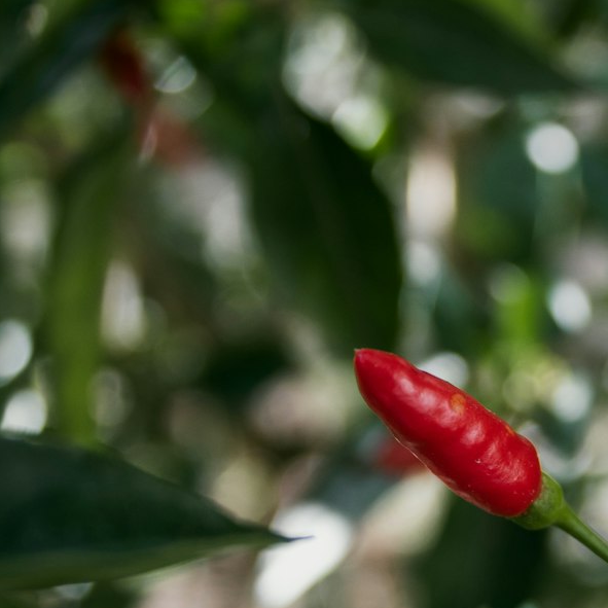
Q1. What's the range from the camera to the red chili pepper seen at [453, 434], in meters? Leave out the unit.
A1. 0.239

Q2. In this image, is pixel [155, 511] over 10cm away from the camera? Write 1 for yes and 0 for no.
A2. 1

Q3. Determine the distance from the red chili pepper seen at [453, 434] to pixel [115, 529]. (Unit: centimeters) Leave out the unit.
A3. 4.6

